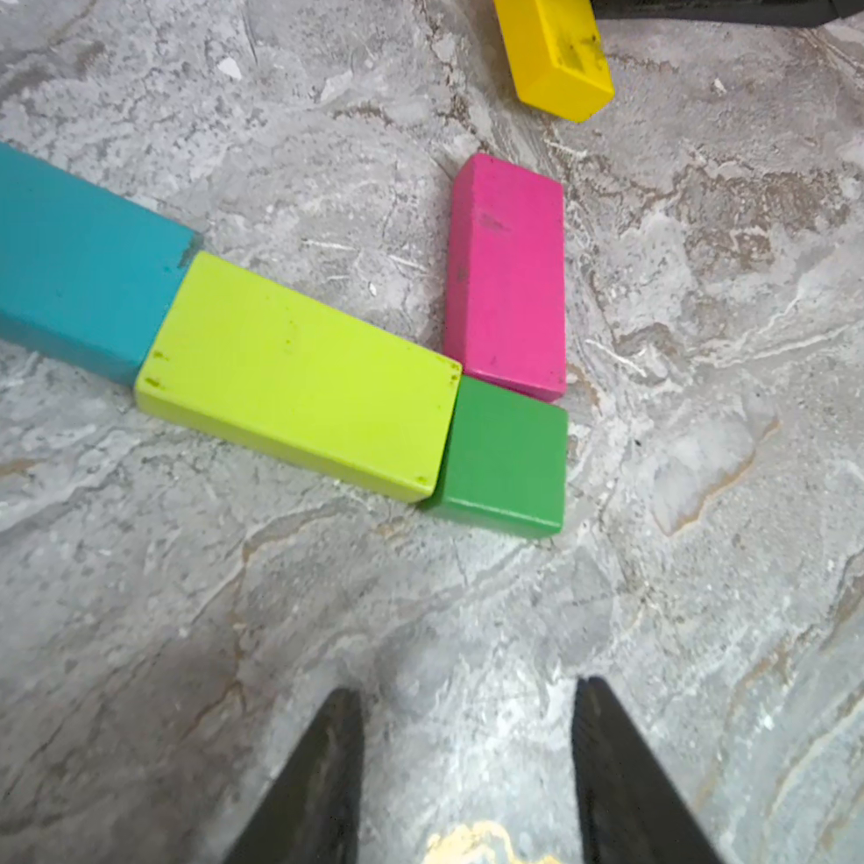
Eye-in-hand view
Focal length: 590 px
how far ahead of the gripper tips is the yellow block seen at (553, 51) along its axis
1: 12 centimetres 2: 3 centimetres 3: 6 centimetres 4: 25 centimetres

1

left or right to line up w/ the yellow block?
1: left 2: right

2

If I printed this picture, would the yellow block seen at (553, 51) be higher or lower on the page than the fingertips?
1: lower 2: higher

2

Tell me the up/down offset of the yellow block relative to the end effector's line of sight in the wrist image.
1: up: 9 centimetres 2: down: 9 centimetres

1

